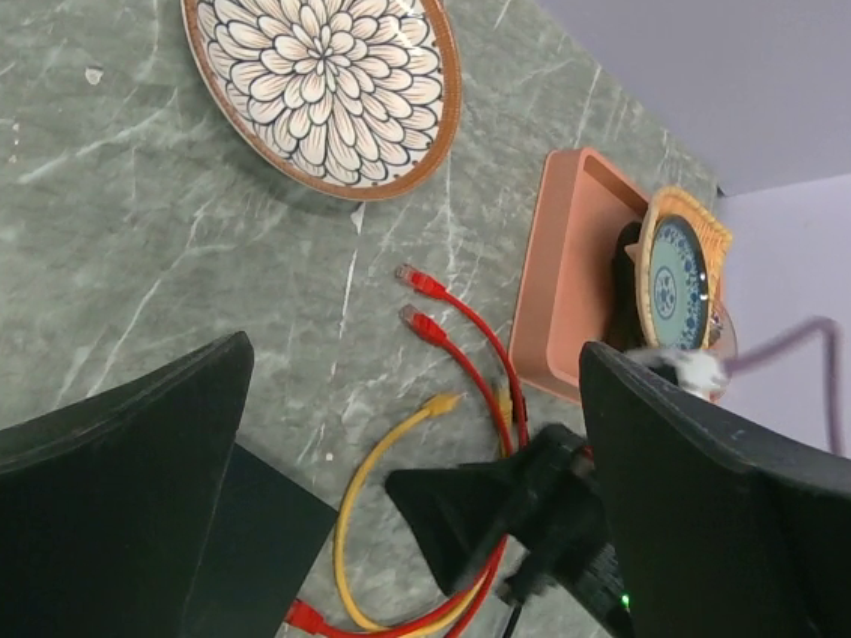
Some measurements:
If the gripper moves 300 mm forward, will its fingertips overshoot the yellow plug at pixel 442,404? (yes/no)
Yes.
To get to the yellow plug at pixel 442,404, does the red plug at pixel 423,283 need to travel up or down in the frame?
Down.
